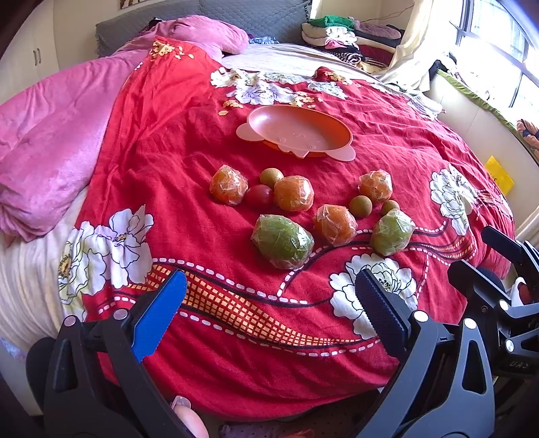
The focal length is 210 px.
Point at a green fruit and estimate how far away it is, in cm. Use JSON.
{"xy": [283, 242], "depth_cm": 16.4}
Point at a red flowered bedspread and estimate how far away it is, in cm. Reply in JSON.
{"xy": [259, 341], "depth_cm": 13.9}
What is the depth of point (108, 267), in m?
0.15
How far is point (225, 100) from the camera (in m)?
0.36
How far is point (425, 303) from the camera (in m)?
0.16
